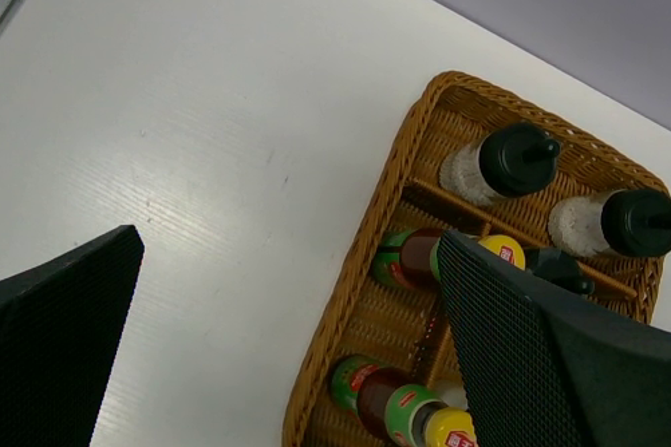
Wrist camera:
Does the cap at [518, 154] measure less than 90 millimetres from side to side? -> Yes.
If I'm looking through this camera, how far away is the cap at [518, 154]? Use mm. -> 437 millimetres.
